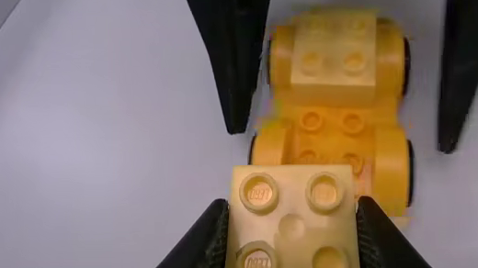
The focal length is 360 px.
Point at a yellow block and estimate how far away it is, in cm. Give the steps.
Location: (292, 254)
Endpoints: (228, 234), (356, 234)
Span in pixels = 356 - 228 = 128 px
True span ≈ 3.1 cm
Distance = focal length · true span / span in pixels = 360 · 3.1 / 128 = 8.7 cm
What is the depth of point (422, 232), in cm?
13.9
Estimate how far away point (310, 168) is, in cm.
9.4
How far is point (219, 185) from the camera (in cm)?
16.0
